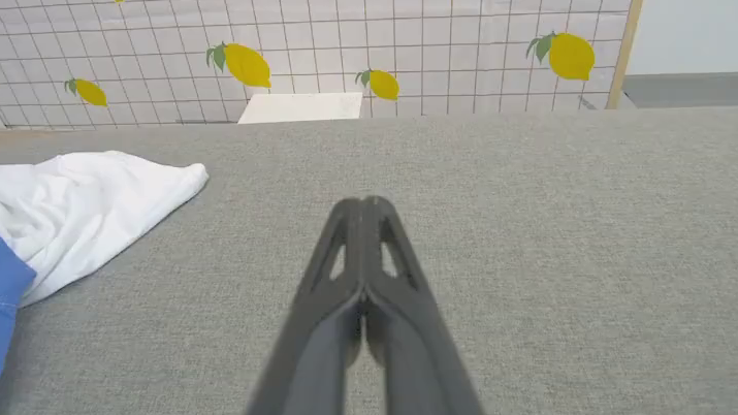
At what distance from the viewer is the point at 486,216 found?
32.7 centimetres

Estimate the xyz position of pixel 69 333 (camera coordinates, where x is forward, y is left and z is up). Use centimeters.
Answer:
(27.3, 16.5, -7.0)

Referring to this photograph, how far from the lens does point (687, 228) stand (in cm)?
30.8

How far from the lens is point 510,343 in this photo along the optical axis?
25.3 centimetres

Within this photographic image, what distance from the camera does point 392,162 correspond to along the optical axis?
38.4 cm

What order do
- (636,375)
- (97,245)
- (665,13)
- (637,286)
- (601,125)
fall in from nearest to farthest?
(636,375)
(637,286)
(97,245)
(601,125)
(665,13)

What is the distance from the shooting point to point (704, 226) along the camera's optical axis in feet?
1.015

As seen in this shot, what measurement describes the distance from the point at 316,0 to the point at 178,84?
0.333 m

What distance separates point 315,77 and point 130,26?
0.358 meters

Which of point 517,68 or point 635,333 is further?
point 517,68

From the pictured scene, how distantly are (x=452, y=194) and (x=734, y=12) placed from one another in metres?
1.036

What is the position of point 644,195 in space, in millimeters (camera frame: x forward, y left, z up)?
(336, -179, 8)

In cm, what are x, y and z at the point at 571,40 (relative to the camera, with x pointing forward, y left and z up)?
(88.3, -35.4, 29.4)

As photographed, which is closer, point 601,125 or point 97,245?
point 97,245

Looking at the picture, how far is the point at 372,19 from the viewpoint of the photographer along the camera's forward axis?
0.877 meters

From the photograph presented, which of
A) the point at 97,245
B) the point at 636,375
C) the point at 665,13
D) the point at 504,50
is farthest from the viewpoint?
the point at 665,13

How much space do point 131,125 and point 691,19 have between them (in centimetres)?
118.4

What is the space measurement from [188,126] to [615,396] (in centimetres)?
40.1

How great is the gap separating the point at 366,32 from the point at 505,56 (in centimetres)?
25.3

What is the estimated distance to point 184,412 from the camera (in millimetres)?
234

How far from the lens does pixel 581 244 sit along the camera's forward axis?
0.302 meters

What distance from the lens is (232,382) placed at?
0.245m

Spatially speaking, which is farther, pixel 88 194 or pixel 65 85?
pixel 65 85
